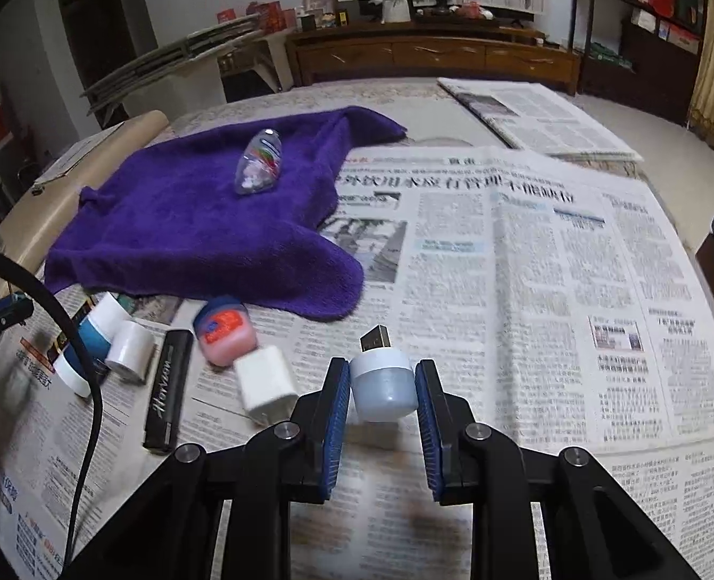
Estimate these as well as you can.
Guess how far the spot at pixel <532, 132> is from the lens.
The image puts the spot at pixel <532, 132> at a depth of 30.5 centimeters.
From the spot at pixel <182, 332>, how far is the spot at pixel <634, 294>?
The distance from the spot at pixel <182, 332> to the spot at pixel <634, 294> is 30.2 centimeters.
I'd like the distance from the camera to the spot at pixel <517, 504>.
Looking through the camera, the spot at pixel <517, 504> is about 4.6 centimeters away.
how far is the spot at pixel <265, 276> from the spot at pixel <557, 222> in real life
distance from the spot at pixel <557, 222> to the spot at pixel <265, 276> is roughly 21.3 centimeters
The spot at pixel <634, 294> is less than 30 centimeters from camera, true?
yes
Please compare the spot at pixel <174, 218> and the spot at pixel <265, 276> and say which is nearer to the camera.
In this photo, of the spot at pixel <174, 218> and the spot at pixel <265, 276>, the one closer to the camera is the spot at pixel <265, 276>.
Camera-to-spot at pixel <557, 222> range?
The estimated depth of the spot at pixel <557, 222> from the camera is 21.3 centimeters.
